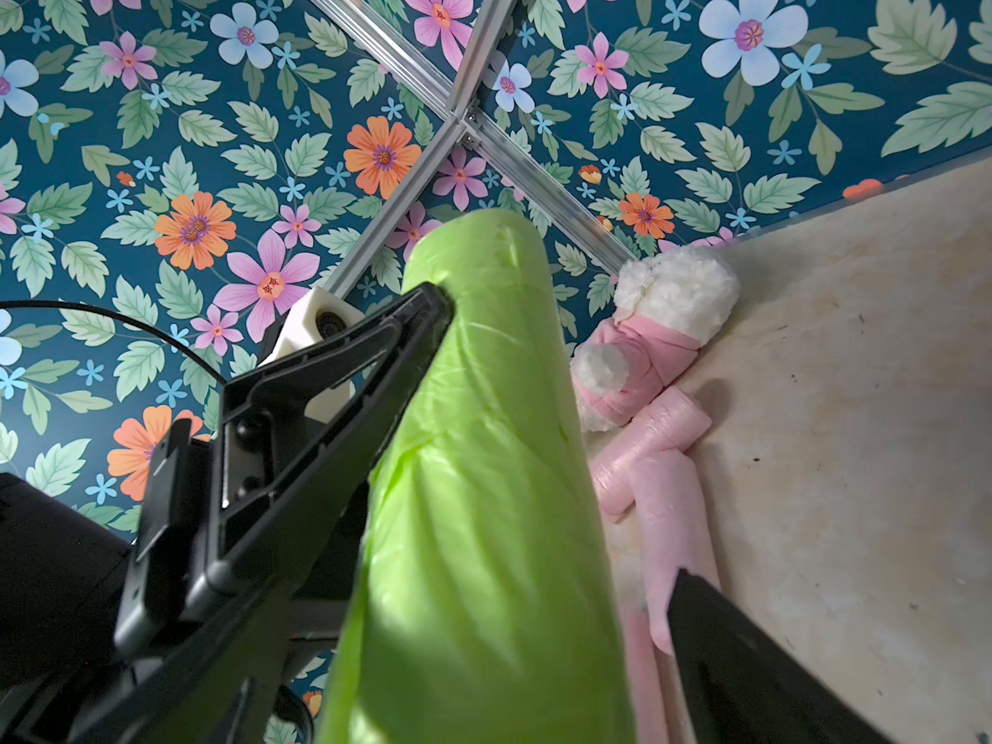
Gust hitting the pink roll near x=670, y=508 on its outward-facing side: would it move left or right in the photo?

Left

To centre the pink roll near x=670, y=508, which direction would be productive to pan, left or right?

Right

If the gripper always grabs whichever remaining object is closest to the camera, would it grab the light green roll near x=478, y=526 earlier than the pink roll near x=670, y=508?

Yes

